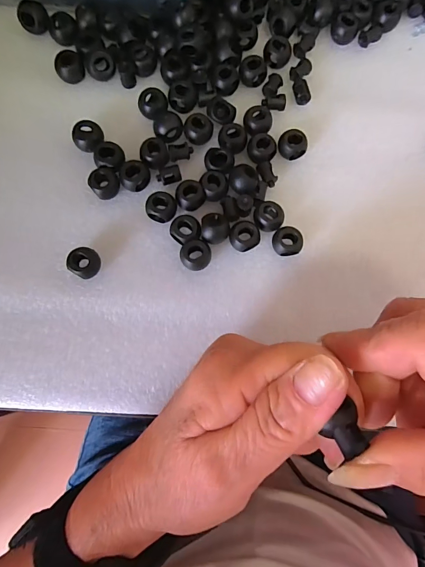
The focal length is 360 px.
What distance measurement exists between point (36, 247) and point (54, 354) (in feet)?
0.206

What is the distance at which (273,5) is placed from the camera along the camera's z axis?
0.783ft

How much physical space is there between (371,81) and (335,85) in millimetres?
27

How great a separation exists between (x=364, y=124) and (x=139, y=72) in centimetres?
14.9

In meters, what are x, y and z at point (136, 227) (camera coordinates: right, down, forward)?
(-0.045, -0.034, 0.218)

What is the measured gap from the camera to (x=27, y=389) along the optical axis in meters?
0.198

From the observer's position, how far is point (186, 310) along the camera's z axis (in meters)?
0.209

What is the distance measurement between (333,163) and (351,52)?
8.4 cm

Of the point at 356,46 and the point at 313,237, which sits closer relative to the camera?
the point at 313,237

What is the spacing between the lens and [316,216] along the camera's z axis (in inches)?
8.76

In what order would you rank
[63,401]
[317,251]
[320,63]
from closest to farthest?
[63,401] → [317,251] → [320,63]

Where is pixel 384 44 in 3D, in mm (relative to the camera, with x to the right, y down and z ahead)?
(118, -164, 247)

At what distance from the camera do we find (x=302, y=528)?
274mm

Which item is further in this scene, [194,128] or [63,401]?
[194,128]

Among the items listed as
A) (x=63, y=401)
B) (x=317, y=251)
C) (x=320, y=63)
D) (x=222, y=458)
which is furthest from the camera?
(x=320, y=63)

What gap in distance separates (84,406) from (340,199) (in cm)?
19.5

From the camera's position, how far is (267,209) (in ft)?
0.686

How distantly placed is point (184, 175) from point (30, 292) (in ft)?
0.370

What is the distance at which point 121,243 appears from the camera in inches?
8.52

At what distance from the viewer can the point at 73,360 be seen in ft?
0.661

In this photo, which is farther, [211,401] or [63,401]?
[63,401]

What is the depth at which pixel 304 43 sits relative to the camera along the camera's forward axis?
23.7cm

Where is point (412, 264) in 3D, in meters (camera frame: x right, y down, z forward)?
(0.122, -0.011, 0.216)
